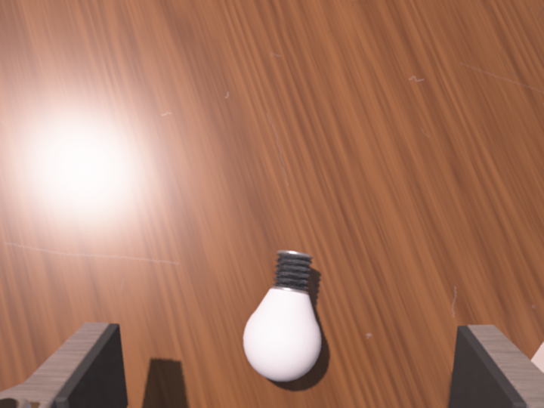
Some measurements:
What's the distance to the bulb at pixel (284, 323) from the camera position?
roughly 4.9 inches
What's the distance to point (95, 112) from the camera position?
roughly 6.0 inches
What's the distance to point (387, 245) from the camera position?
roughly 6.1 inches
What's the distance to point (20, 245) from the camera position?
roughly 5.5 inches
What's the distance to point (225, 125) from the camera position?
roughly 6.2 inches
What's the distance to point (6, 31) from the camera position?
roughly 6.1 inches
